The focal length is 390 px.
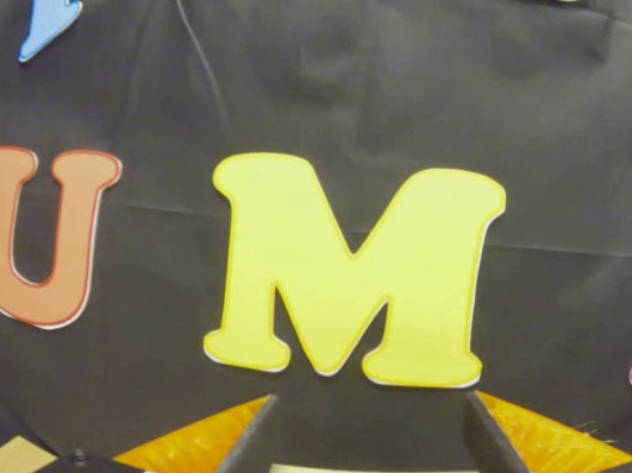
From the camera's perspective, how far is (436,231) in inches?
16.28

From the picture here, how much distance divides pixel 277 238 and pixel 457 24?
1.261 ft

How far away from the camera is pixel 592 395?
1.165ft

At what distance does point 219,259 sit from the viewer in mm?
454

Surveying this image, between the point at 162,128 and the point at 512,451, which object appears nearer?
the point at 512,451

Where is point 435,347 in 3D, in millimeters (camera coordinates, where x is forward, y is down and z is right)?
(416, 151, 137)

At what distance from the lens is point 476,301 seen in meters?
0.406

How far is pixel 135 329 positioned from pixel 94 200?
0.205 m

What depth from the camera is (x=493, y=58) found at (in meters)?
0.387

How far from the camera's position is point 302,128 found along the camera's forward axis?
0.440 meters

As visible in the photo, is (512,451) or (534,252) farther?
(534,252)

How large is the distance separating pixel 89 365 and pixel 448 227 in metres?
0.547

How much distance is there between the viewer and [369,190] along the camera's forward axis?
0.428 meters

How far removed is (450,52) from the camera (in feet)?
1.311

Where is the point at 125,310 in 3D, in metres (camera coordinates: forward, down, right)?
(0.460, 0.112, -0.263)

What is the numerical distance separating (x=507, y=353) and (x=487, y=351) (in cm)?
2.6

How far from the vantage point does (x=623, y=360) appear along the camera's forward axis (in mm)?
340

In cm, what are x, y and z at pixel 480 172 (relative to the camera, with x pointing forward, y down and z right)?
(40.1, -8.4, 18.7)

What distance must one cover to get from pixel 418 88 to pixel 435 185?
139mm

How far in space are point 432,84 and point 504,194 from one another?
17.4 centimetres

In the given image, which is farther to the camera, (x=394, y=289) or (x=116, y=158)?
(x=116, y=158)
